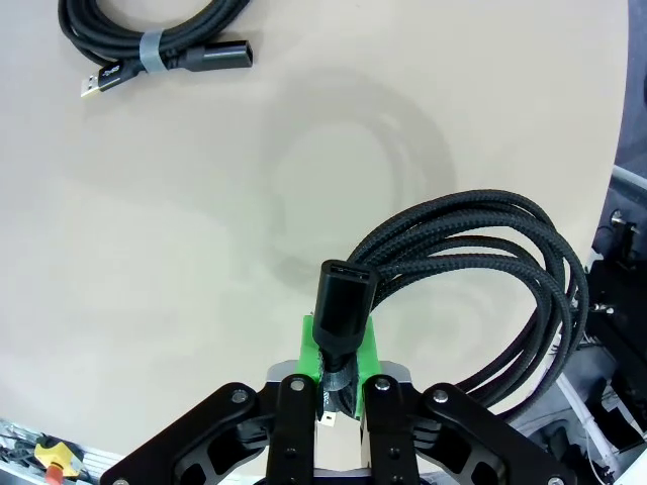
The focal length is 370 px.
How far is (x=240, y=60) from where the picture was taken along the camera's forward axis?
6.03 inches

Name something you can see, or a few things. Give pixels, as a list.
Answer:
- coiled braided cable (486, 253)

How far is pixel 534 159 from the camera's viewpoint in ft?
0.628

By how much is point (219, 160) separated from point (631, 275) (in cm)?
155.0

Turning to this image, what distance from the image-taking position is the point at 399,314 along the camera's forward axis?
0.234m

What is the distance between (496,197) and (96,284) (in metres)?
0.242

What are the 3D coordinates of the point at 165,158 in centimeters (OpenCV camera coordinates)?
(-8.8, -5.1, 18.4)

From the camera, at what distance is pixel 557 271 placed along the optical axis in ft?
0.446

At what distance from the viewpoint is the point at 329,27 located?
159mm

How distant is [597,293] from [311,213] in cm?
147.4

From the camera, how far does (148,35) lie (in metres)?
0.140

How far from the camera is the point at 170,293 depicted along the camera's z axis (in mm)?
221

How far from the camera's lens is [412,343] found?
0.246 m

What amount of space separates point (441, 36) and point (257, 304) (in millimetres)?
190

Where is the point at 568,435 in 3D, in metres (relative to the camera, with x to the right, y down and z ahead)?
(1.383, 1.052, 1.560)

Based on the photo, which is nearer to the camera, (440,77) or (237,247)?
(440,77)

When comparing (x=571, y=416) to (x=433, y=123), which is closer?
(x=433, y=123)

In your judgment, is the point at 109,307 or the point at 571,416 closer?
the point at 109,307
